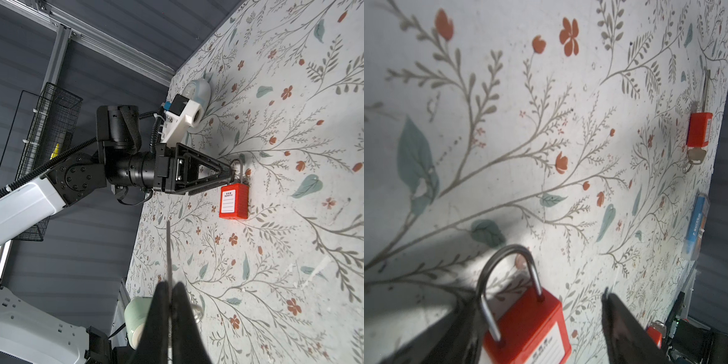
**fingertips—the steel shackle at (503, 274) distance? In cm, please. Answer in JSON.**
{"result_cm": 2.4}

